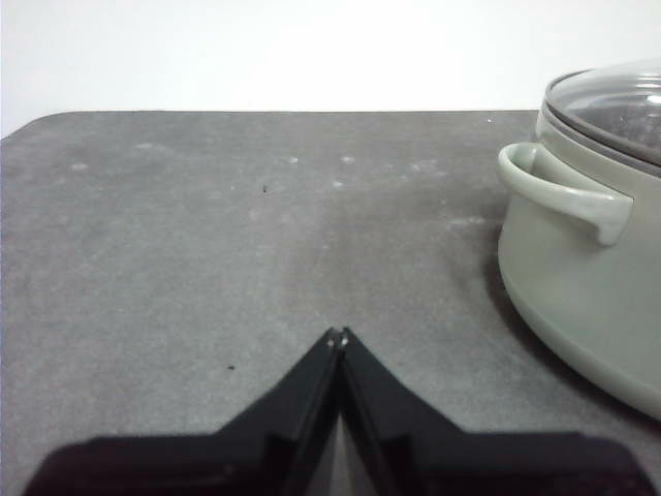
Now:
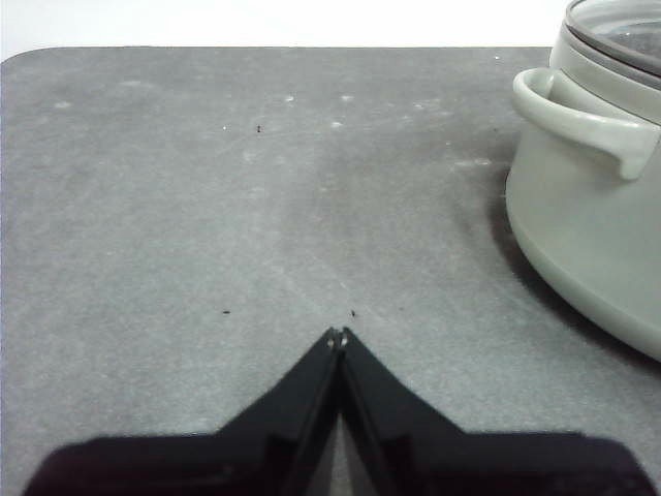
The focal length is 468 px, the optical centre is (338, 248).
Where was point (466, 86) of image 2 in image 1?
[460, 148]
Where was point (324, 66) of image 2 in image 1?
[327, 129]
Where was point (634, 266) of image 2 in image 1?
[618, 324]
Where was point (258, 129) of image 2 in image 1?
[264, 189]
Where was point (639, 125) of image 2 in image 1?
[614, 197]
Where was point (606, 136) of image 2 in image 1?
[583, 207]
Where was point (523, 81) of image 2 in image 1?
[506, 155]
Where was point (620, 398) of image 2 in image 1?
hidden
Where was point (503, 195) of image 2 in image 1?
[496, 253]
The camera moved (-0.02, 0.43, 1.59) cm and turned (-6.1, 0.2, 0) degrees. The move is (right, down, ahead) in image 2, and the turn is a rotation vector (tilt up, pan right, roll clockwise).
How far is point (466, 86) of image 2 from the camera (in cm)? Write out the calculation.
In image 1: (460, 148)
Lens distortion: small
With the camera's turn undone = (460, 148) rotated by (6.1, -0.2, 0) degrees = (462, 95)
Shift in y = 95 - 86 = 9 px, too small to triangulate
Depth by eye ~ 56.0 cm
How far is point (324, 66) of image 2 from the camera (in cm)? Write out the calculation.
In image 1: (327, 129)
Lens distortion: small
With the camera's turn undone = (327, 129) rotated by (6.1, -0.2, 0) degrees = (325, 74)
Shift in y = 74 - 66 = 8 px, too small to triangulate
Depth by eye ~ 61.2 cm
